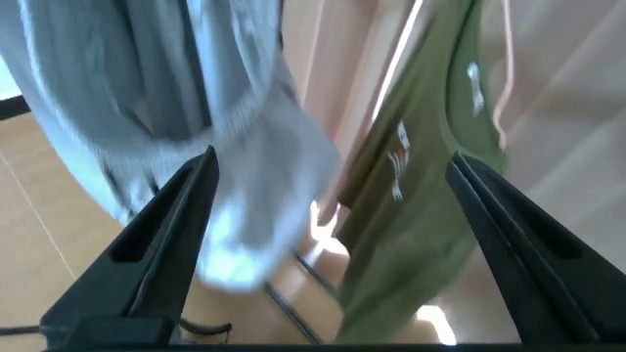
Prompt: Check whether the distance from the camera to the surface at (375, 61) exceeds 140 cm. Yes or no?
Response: no

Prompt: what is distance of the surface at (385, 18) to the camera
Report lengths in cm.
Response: approximately 59.8 cm

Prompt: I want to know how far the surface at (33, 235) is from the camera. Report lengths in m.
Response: approximately 1.121 m

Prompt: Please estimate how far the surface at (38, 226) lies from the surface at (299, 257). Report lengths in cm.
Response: approximately 95.2 cm

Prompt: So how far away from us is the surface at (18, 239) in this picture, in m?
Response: approximately 1.108 m

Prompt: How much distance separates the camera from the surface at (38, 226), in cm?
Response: approximately 114.1 cm

